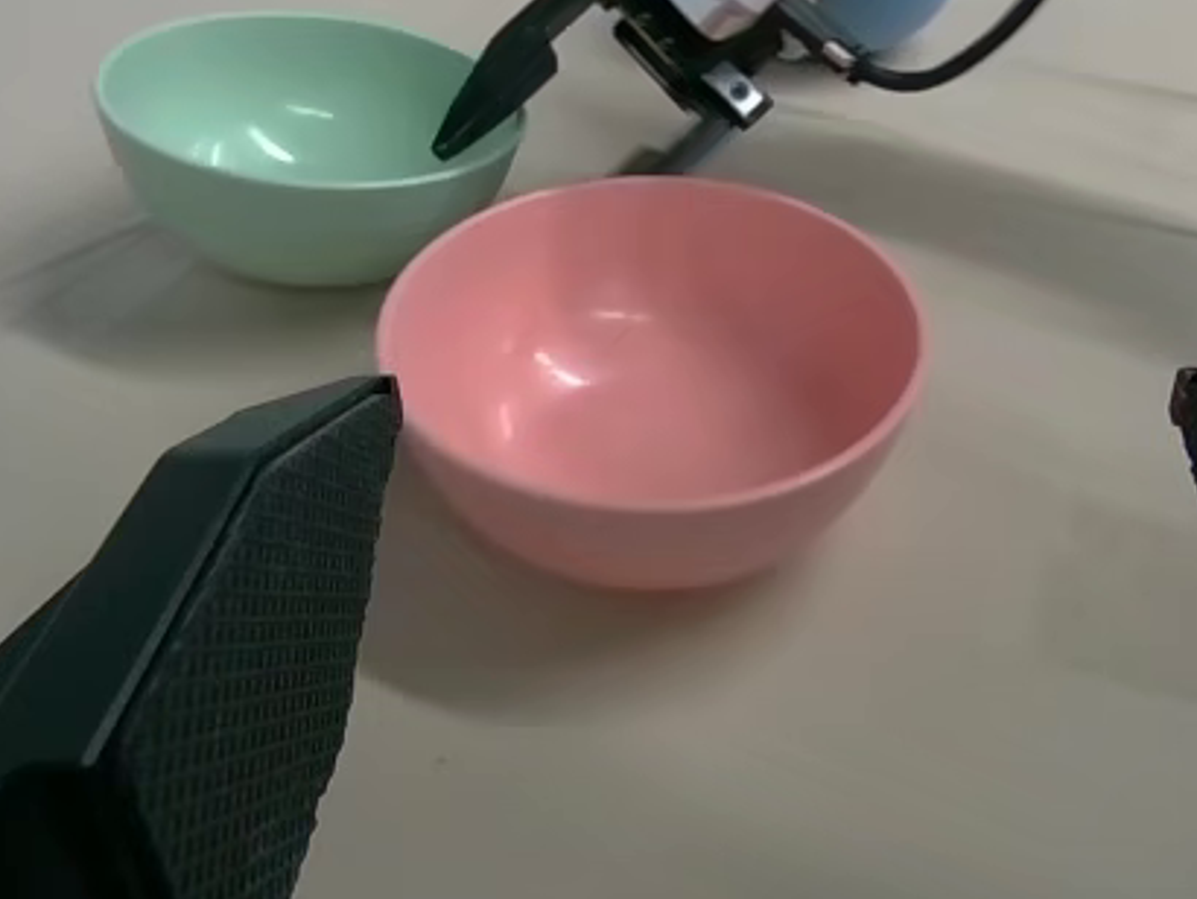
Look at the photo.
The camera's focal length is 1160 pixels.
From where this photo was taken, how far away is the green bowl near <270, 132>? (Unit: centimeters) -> Maybe 40.6 cm.
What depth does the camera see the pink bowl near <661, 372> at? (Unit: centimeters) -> About 33.0 cm from the camera.
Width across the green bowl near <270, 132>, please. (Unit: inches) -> It's about 4.5 in across.
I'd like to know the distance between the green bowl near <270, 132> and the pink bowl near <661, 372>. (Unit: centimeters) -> It comes to 17.8 cm.
